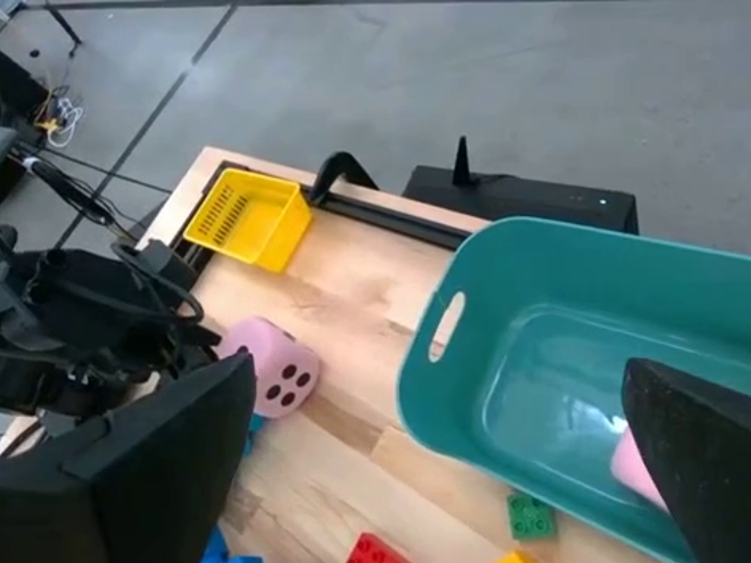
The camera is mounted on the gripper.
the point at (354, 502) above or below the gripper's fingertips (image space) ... below
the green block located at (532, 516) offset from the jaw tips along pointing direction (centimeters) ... 21.6
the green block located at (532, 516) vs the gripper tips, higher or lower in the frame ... lower
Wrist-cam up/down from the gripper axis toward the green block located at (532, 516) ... down
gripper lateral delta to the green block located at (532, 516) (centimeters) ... right 9.7
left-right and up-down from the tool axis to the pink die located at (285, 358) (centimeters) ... left 11.7 and down 18.8
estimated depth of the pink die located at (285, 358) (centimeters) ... 50.9
